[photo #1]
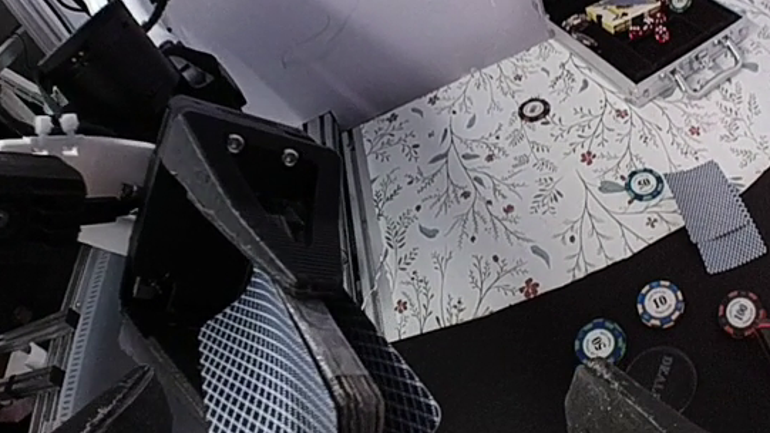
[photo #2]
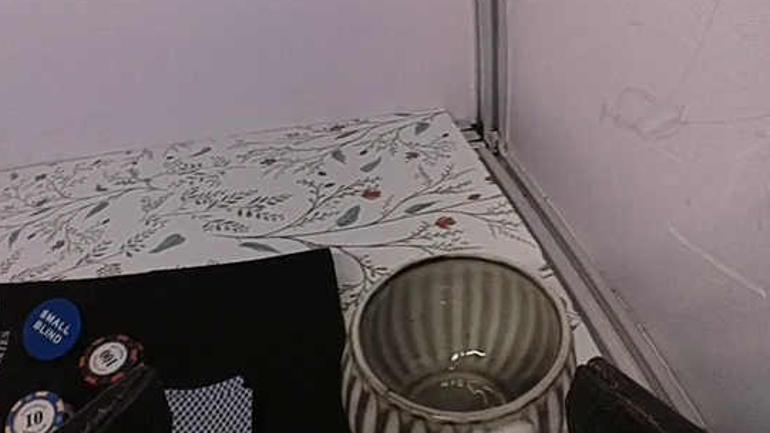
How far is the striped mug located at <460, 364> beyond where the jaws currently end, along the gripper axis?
Roughly 9.1 cm.
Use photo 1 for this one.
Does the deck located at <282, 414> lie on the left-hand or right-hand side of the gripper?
Looks like left.
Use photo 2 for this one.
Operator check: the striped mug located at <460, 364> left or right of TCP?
For the striped mug located at <460, 364>, it's right.
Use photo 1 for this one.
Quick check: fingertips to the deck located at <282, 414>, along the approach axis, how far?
Roughly 0.5 cm ahead of the tips.
